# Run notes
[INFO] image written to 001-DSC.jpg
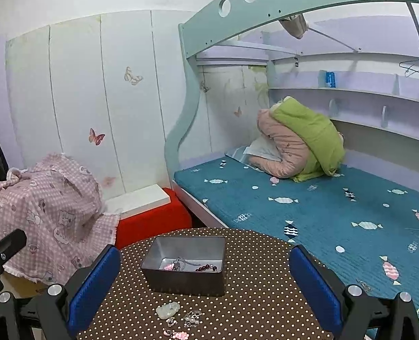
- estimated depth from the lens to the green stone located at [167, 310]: 0.29 m
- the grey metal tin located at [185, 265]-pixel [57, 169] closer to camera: the grey metal tin located at [185, 265]
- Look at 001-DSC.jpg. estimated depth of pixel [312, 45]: 1.39 m
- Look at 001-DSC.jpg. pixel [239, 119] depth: 1.89 m
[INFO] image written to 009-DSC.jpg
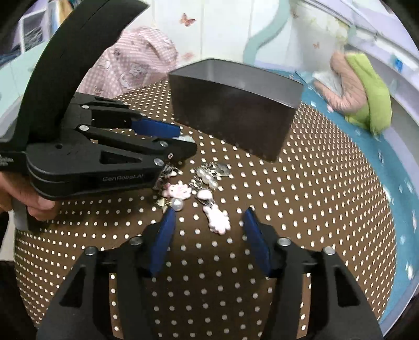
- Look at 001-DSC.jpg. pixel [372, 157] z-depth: 1.24 m
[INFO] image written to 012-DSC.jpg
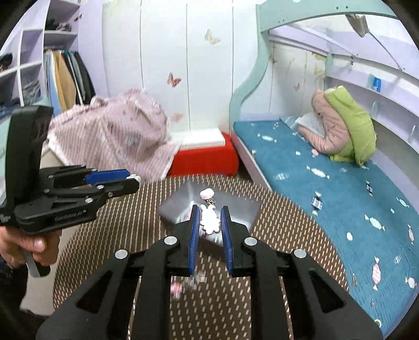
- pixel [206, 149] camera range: 1.27 m
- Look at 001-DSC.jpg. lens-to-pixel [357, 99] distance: 1.20 m
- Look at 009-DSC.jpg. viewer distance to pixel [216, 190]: 0.14 m
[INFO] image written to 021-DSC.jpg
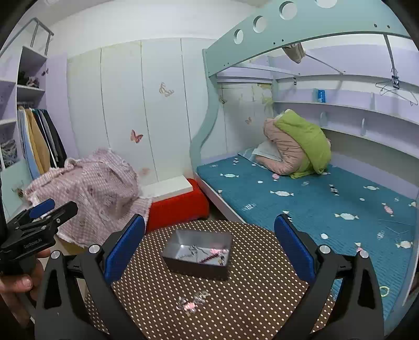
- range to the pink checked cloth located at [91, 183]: 0.73 m
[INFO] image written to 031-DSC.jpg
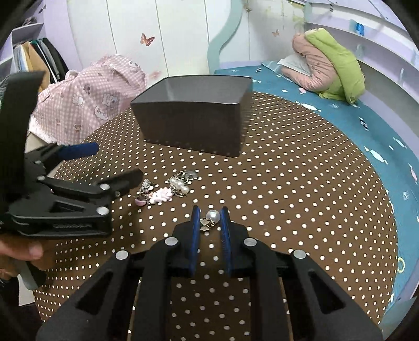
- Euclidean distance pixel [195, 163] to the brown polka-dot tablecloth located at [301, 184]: 0.12 m
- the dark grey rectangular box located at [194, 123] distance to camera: 0.17 m
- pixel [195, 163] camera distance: 0.19 m
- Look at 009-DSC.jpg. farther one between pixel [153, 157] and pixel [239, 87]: pixel [239, 87]
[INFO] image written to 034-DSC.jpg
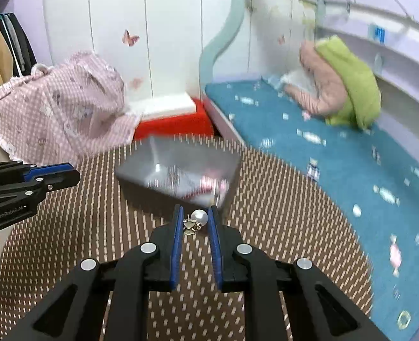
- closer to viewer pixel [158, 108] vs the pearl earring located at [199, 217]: the pearl earring located at [199, 217]
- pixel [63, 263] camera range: 0.19 m
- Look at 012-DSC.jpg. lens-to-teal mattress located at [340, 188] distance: 0.71 m
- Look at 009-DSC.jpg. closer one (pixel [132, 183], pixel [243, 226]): pixel [132, 183]
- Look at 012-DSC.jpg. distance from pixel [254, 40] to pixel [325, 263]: 1.59 m
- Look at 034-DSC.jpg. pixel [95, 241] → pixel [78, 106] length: 0.77 m
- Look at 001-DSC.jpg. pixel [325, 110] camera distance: 1.50 m
